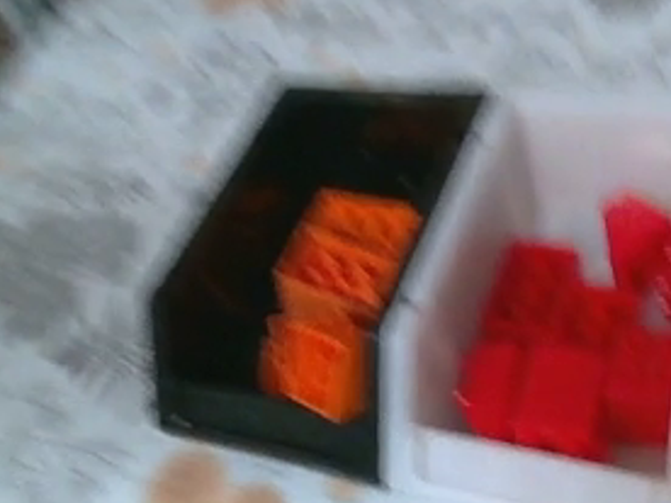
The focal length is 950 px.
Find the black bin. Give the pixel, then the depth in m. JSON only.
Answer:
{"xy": [198, 300], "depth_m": 0.445}

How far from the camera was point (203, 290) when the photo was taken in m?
0.447

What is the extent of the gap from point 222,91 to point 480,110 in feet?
0.867

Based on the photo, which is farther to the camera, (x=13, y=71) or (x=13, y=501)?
(x=13, y=71)

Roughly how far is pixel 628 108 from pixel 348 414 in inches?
6.79

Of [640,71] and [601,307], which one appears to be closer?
[601,307]

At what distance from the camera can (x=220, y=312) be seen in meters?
0.460

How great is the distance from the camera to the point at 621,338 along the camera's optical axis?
37.7 centimetres

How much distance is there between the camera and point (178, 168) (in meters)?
0.608

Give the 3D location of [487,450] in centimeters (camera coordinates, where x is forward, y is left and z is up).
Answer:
(35.3, -5.7, -7.5)

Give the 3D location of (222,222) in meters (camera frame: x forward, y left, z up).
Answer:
(0.452, 0.053, 0.013)

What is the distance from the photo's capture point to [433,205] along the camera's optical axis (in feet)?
1.310

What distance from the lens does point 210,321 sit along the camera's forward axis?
0.454m

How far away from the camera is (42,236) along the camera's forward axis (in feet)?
2.002

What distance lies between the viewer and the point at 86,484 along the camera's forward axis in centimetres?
47.0

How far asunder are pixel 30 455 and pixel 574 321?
286 millimetres

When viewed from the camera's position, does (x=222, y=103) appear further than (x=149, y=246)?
Yes

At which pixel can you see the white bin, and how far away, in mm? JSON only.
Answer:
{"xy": [538, 470], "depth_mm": 343}

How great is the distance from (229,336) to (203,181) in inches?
5.95
